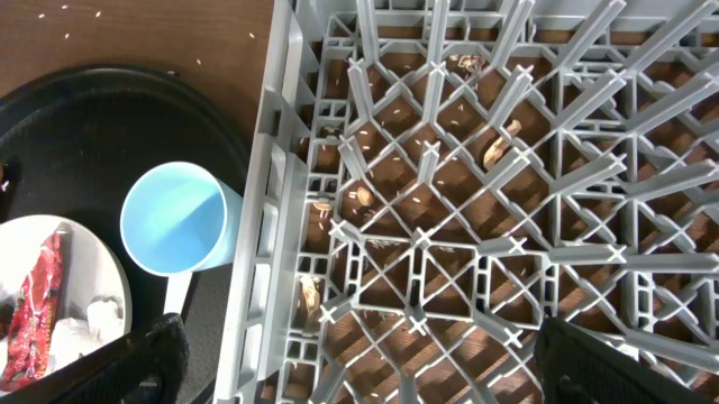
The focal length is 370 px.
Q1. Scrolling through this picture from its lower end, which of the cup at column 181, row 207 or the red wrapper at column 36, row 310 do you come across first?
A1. the red wrapper

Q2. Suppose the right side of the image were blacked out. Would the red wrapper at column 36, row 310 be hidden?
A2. no

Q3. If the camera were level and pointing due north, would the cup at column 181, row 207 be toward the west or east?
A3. west

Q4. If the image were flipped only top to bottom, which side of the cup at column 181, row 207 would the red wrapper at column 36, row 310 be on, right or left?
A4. left

